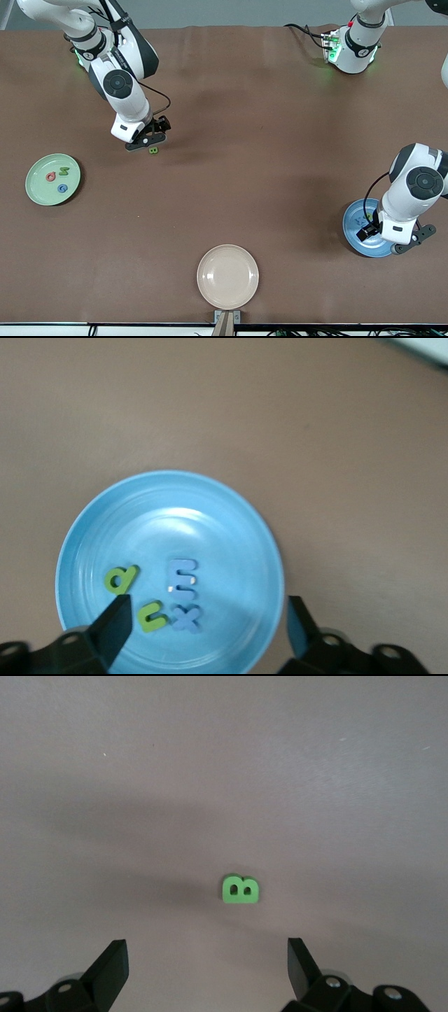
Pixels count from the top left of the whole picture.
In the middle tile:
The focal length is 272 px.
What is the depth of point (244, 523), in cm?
24.4
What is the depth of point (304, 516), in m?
0.26
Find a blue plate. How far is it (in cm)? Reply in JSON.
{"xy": [176, 520], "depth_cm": 25.5}
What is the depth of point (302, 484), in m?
0.26
